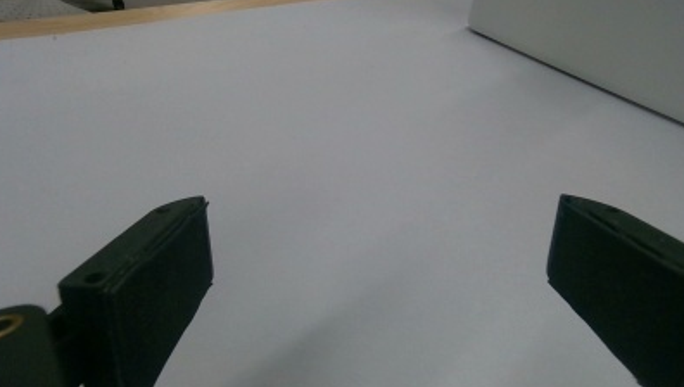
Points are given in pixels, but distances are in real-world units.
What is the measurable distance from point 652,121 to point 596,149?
0.094 meters

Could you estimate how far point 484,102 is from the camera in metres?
0.307

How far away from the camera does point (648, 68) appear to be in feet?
1.050

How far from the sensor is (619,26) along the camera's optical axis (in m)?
0.323

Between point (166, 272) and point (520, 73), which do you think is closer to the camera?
point (166, 272)

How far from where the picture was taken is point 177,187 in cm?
19.5

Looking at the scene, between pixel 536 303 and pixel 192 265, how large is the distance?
154mm

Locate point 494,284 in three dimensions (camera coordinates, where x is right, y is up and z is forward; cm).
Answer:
(7.2, -4.3, 17.6)

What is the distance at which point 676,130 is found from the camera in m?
0.314

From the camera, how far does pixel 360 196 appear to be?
208 mm

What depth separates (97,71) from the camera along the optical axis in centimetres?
26.6

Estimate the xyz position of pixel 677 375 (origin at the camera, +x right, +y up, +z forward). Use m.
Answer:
(0.059, -0.032, 0.066)

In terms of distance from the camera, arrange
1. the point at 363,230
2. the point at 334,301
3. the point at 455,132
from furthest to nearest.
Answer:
the point at 455,132, the point at 363,230, the point at 334,301

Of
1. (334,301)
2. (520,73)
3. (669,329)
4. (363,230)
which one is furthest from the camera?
(520,73)

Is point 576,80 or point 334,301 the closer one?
point 334,301

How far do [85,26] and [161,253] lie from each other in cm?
38.9

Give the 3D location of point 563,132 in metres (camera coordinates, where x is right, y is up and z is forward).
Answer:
(0.172, 0.048, 0.289)

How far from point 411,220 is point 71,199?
169 mm

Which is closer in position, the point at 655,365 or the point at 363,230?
the point at 655,365

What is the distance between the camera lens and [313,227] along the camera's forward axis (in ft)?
0.613

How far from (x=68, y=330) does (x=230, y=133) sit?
0.187 m

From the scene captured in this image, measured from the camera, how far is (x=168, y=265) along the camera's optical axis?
0.239 feet

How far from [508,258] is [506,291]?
2.1 centimetres
